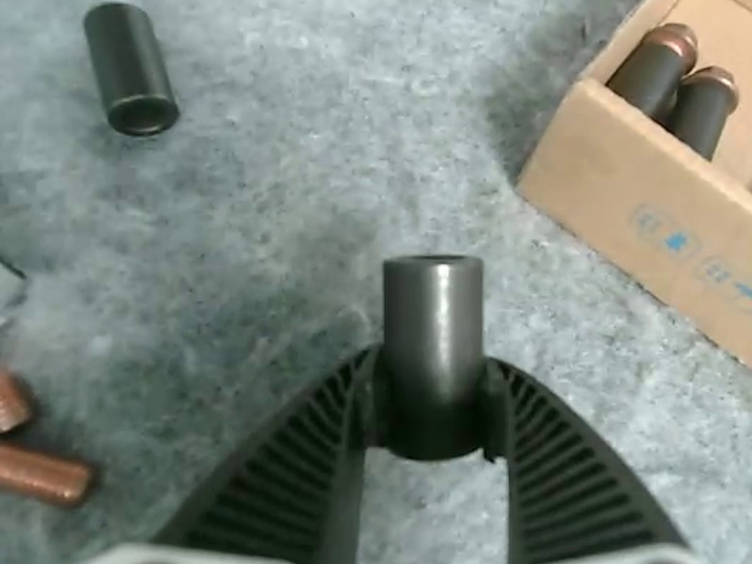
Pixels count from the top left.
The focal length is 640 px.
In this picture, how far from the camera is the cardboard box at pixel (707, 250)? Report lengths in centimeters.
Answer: 16.5 cm
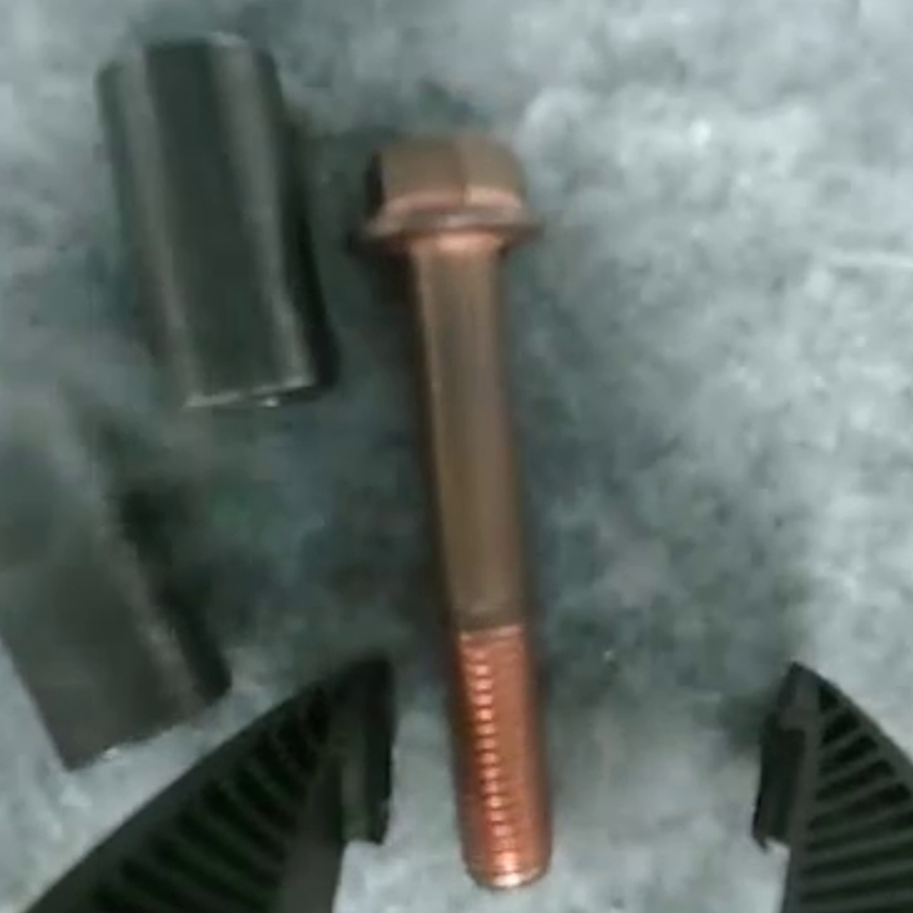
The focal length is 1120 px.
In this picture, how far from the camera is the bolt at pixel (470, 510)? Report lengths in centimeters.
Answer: 11.0 cm
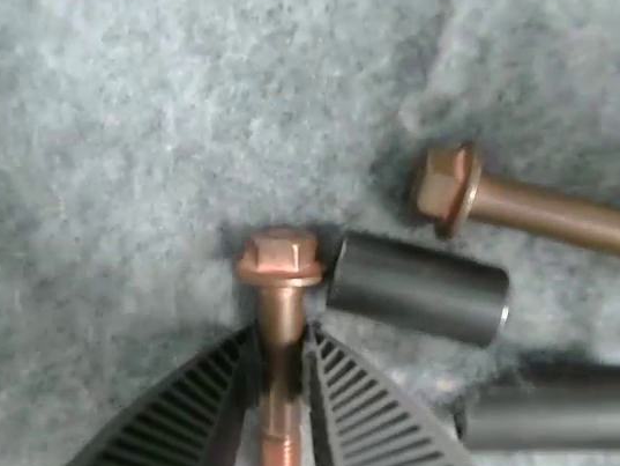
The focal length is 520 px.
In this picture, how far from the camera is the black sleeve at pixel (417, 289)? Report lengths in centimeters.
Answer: 10.2 cm
